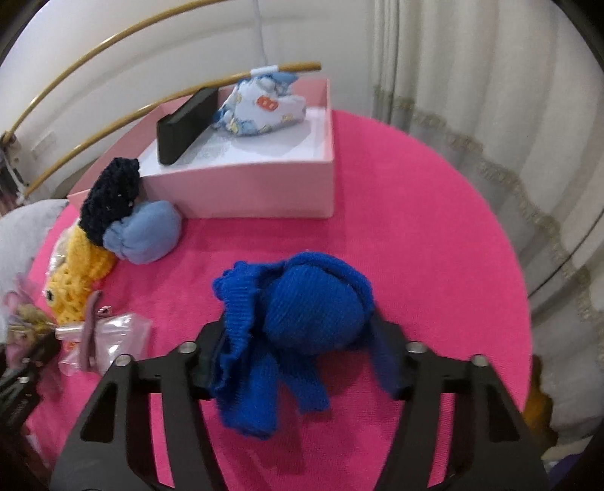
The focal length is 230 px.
**Any idea how far the surface at (435,199) is from the surface at (367,399) (cm)? Just the number.**
16.0

**Any idea how far the surface at (499,277) is from the surface at (412,346) (cm)? Just the number.**
11.0

**Any idea how far the surface at (367,99) is from the surface at (242,300) (cm)? Just the number.**
177.2

**Tell me the distance between the camera and the surface at (242,300). (in cm) Just the number.**
8.8

**Taking 3.7 centimeters as the threshold, is the surface at (367,399) beyond it from the camera?**
yes

